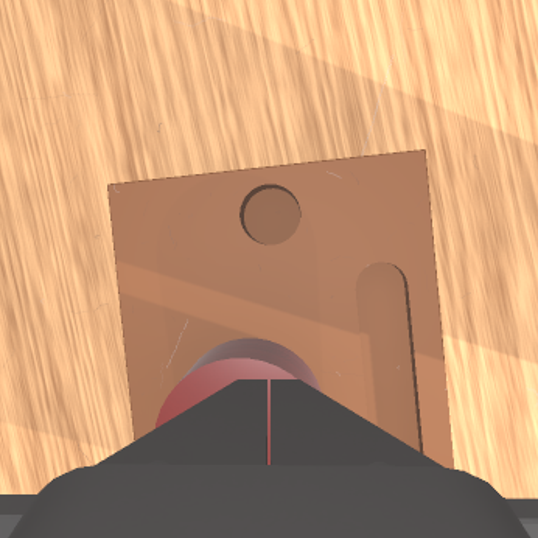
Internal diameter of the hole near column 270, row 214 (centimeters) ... 2.1
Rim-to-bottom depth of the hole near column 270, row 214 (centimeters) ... 1.5
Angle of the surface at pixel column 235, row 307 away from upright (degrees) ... 90
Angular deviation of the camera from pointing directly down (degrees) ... 4
